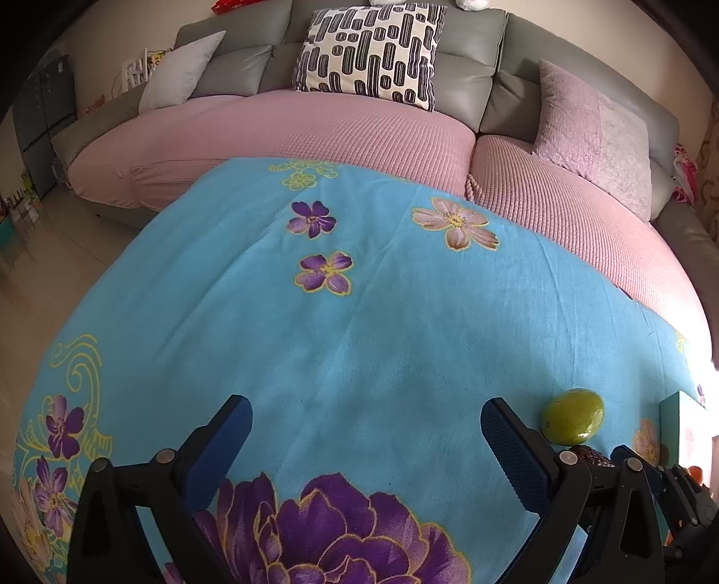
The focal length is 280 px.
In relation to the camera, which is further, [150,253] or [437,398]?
[150,253]

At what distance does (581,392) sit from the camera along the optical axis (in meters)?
0.133

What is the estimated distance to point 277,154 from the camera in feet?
1.118

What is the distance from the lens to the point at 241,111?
1.447 ft

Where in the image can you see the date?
(590, 454)

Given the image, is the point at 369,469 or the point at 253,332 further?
the point at 253,332

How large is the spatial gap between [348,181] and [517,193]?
0.261 meters

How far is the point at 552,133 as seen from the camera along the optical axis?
0.427 m

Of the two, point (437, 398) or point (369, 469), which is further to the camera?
point (437, 398)

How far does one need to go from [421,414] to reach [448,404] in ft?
0.059

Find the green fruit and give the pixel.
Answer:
(572, 420)

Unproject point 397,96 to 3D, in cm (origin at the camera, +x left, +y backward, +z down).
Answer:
(-8.0, -51.4, -54.0)

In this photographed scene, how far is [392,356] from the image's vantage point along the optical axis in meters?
0.163

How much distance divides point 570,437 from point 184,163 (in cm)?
66.0

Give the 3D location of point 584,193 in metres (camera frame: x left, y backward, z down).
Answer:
(-0.438, -0.376, -0.245)

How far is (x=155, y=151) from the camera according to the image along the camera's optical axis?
40.9 cm

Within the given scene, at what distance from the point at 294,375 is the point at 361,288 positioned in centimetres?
7.5

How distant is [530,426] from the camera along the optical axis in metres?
0.144

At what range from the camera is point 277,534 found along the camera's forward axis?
0.098 m
